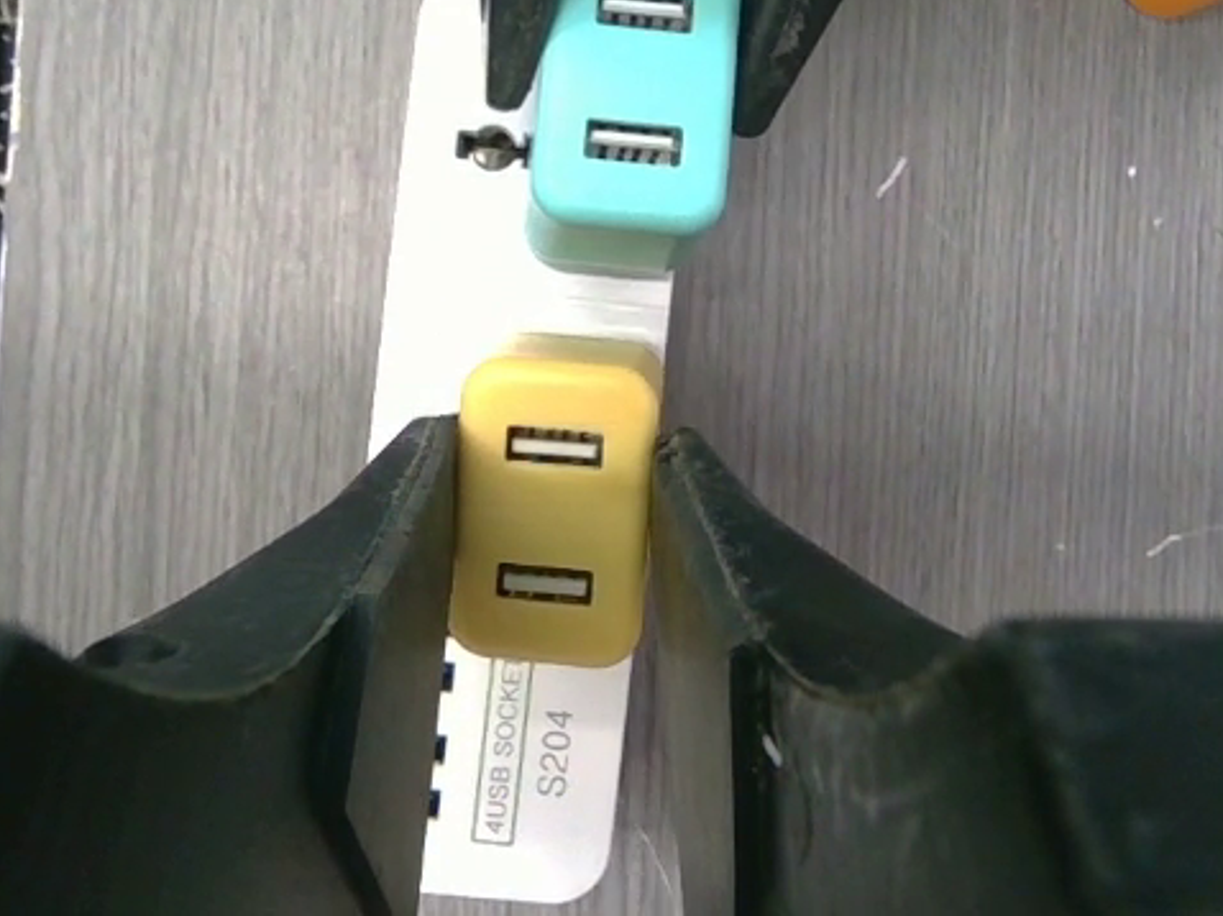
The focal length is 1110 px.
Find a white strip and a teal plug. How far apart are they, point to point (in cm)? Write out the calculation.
White strip: at (518, 837), depth ≈ 18.0 cm
Teal plug: at (633, 136), depth ≈ 14.2 cm
Difference in the image plane ≈ 11.0 cm
Depth difference = 18.0 − 14.2 = 3.8 cm
Distance = √(difference in the image plane² + depth difference²) = √(11.0² + 3.8²) = 11.6 cm
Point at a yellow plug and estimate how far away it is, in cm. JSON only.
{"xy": [564, 397], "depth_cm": 14.0}
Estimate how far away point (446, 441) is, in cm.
13.7
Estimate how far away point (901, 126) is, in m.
0.224
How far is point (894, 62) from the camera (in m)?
0.224
